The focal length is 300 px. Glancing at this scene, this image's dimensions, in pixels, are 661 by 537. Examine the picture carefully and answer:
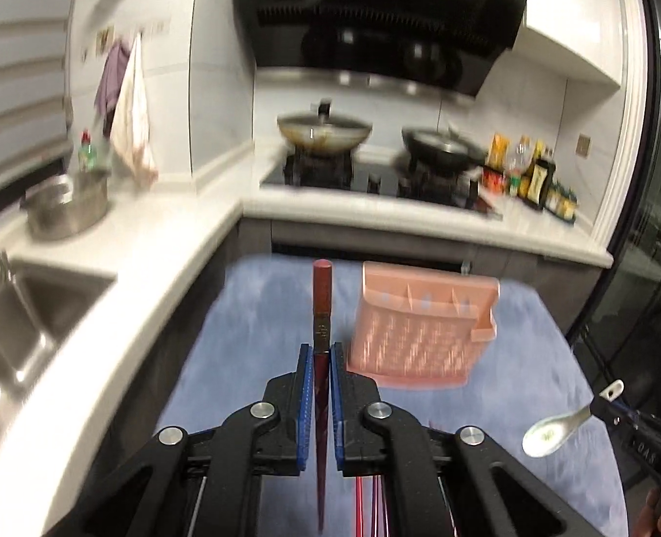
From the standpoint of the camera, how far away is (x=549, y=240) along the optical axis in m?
0.77

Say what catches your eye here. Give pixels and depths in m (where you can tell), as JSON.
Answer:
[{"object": "spoon", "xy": [550, 437], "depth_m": 0.305}, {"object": "steel sink", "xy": [3, 309]}, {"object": "pink perforated caddy", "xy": [417, 333], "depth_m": 0.338}, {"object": "dark red chopstick", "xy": [321, 293]}, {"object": "blue mat", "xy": [524, 376], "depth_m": 0.406}]

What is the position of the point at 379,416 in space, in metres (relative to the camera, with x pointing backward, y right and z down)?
(-0.076, 0.014, 0.041)

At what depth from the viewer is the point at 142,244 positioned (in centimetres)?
51.6

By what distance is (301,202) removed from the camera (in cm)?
75.3

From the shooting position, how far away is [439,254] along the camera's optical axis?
0.82m

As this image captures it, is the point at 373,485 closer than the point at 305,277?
Yes

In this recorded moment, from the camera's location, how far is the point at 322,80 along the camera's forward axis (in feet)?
3.49

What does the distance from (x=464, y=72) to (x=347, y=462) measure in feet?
4.13

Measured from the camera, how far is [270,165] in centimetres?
102.9

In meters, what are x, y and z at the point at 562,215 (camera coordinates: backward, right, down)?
(-0.976, 0.984, -0.230)

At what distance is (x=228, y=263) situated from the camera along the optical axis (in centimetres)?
74.4

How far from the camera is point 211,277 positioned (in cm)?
62.4

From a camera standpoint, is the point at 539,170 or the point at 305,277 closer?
the point at 305,277

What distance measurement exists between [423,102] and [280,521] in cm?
137.0

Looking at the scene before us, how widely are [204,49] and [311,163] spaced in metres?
0.53

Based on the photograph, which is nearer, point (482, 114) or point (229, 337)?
point (229, 337)

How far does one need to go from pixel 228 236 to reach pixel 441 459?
724 mm
